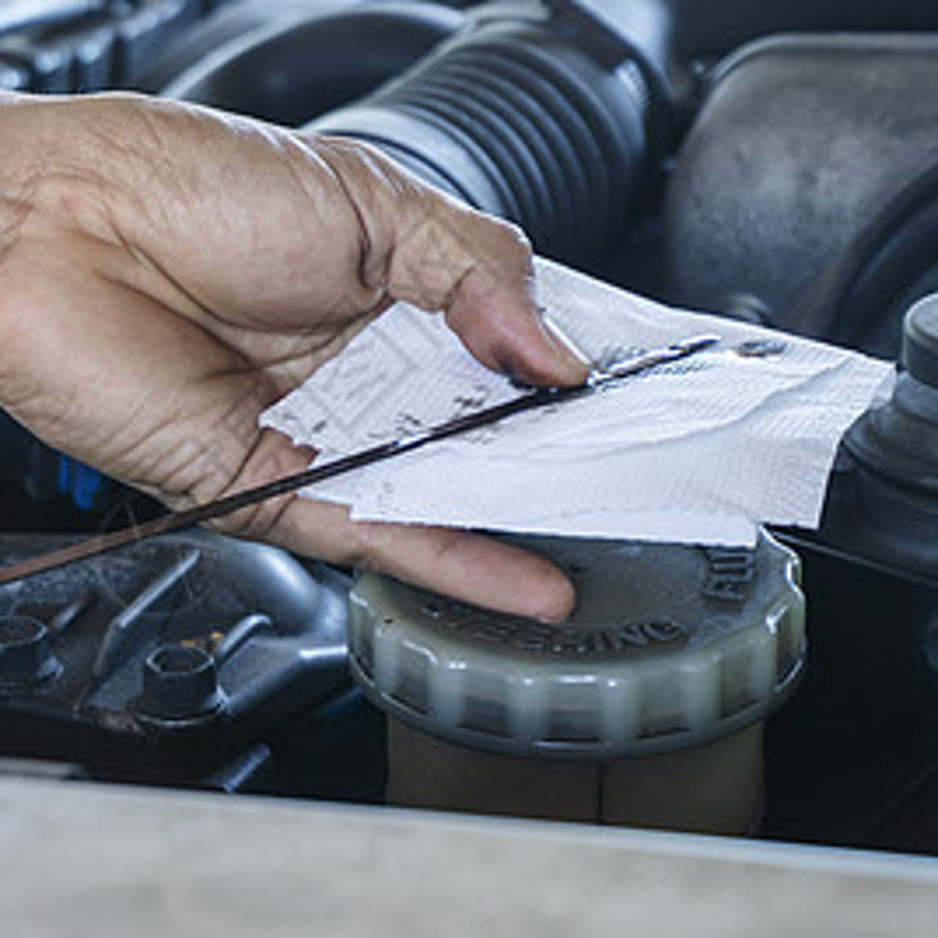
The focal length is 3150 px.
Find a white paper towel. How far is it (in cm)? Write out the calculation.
Location: (600, 439)
Opposite edges: (264, 418), (845, 425)
Apparent span = sqrt((845 - 264)**2 + (425 - 418)**2) = 581 px
Physical span ~ 12.3 cm
Depth = focal length * physical span / apparent span = 3150 * 12.3 / 581 = 66.7 cm
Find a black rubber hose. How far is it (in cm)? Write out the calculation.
Location: (516, 131)
Opposite edges: (316, 120), (642, 173)
Apparent span = sqrt((642 - 316)**2 + (173 - 120)**2) = 330 px
Physical span ~ 9.4 cm
Depth = focal length * physical span / apparent span = 3150 * 9.4 / 330 = 89.7 cm
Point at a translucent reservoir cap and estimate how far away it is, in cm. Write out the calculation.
Location: (600, 659)
Opposite edges: (355, 673), (803, 631)
Apparent span = sqrt((803 - 355)**2 + (673 - 631)**2) = 450 px
Physical span ~ 8.7 cm
Depth = focal length * physical span / apparent span = 3150 * 8.7 / 450 = 60.9 cm
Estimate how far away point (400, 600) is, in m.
0.629
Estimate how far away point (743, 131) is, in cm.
86.2
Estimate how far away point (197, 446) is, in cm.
73.0
